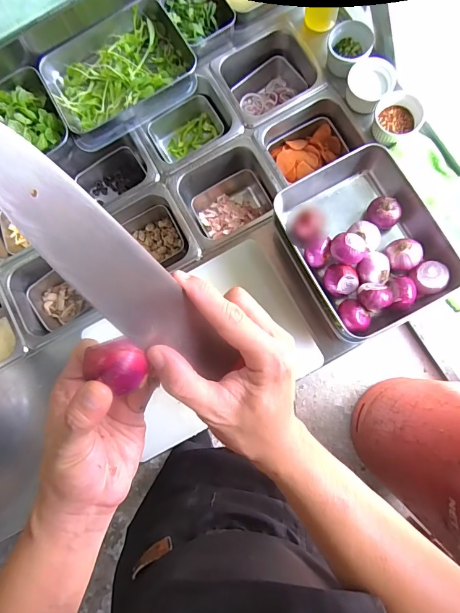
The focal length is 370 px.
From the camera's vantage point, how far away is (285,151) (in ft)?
2.342

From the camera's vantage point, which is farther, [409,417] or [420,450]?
[409,417]

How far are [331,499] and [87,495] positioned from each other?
18.3 centimetres

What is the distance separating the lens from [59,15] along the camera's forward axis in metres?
0.701

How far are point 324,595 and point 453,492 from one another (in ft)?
1.471

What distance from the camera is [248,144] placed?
674 millimetres

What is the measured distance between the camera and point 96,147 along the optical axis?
0.709 meters

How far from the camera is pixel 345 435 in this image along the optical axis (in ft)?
4.321

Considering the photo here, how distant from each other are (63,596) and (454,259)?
1.897 ft

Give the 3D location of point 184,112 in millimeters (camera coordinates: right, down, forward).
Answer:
(-95, -406, 782)

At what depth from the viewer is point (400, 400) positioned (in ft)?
3.282

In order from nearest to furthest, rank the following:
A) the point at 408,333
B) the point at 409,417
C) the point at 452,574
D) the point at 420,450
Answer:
the point at 452,574 < the point at 420,450 < the point at 409,417 < the point at 408,333

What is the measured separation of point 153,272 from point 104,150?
626mm

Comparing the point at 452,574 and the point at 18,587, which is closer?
the point at 18,587

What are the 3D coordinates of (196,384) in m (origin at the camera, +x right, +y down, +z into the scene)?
(-0.022, 0.052, 0.251)

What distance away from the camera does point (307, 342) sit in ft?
1.975

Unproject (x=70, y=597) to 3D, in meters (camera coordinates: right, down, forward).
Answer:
(-0.124, 0.225, 0.290)

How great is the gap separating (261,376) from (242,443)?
53 millimetres

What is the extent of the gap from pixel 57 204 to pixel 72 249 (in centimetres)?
2.3

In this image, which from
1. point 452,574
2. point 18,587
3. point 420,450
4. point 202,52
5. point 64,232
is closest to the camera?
point 64,232

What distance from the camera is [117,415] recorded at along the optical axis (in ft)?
1.013

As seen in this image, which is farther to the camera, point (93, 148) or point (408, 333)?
point (408, 333)

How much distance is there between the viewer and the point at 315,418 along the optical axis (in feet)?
4.448
